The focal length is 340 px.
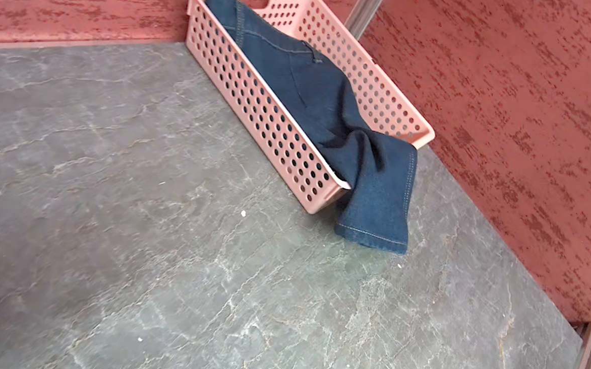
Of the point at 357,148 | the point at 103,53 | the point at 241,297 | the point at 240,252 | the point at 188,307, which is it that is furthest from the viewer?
the point at 103,53

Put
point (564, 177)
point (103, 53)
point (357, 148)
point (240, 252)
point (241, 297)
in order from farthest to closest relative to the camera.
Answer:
point (564, 177) > point (103, 53) > point (357, 148) > point (240, 252) > point (241, 297)

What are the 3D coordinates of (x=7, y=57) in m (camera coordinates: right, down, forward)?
(-0.323, -0.132, 0.382)

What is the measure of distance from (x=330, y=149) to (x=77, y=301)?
296 mm

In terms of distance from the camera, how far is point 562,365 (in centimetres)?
51.7

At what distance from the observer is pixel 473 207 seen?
64.6 centimetres

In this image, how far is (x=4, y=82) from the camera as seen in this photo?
36.4 cm

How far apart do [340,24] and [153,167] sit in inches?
15.80

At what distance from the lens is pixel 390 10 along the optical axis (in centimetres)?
75.7

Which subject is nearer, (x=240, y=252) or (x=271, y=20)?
(x=240, y=252)

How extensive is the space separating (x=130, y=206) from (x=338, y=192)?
23.1 cm

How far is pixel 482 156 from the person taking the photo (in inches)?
27.24

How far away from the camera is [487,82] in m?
0.658

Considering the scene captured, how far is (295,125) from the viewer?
41.1cm

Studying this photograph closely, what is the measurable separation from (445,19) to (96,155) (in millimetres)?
652

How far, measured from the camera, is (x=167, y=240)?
0.349 metres

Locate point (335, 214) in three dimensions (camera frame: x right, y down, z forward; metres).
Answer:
(0.054, 0.040, 0.477)

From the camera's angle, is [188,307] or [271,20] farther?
[271,20]

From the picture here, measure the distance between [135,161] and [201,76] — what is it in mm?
180

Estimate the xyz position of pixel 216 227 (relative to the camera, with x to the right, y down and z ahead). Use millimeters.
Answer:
(-91, 47, 382)

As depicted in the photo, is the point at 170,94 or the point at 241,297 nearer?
the point at 241,297

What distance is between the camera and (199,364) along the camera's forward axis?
11.72 inches

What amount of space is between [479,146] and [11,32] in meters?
0.764
